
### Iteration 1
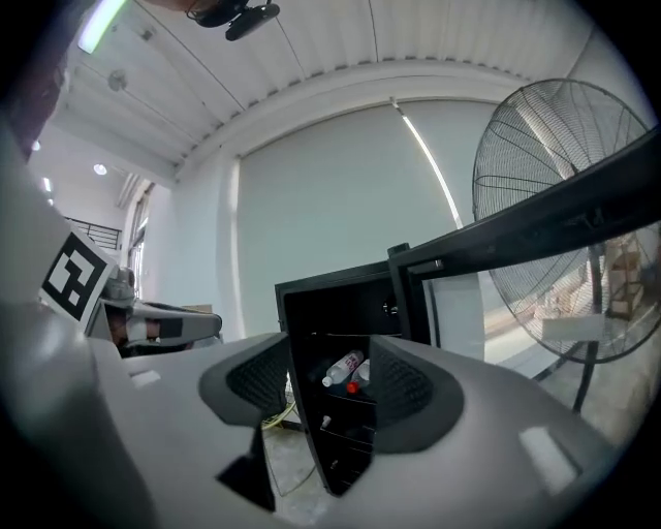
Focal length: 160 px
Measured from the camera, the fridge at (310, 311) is fifty-one centimetres away.
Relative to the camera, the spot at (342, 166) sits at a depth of one hundred nineteen centimetres.

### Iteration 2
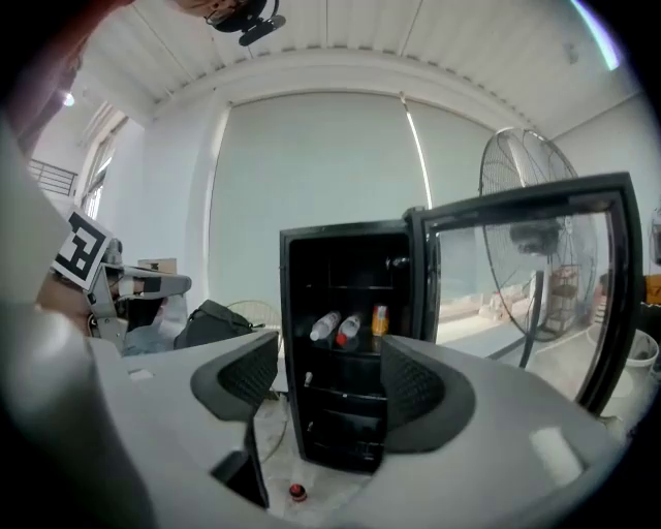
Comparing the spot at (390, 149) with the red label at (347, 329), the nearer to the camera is the red label at (347, 329).
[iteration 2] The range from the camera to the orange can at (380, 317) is fifty-six centimetres.
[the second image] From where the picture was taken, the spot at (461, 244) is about twenty-four centimetres away.
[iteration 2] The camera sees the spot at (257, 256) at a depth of one hundred thirteen centimetres.
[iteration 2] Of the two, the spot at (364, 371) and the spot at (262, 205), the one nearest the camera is the spot at (364, 371).
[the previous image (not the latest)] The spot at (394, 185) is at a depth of one hundred five centimetres.
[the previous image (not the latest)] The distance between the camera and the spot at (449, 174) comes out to ninety-three centimetres.
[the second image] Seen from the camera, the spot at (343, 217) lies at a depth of one hundred twelve centimetres.
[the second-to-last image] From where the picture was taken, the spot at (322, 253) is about one hundred fourteen centimetres away.
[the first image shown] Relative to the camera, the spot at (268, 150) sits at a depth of one hundred forty-eight centimetres.
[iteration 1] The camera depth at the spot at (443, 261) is sixteen centimetres.
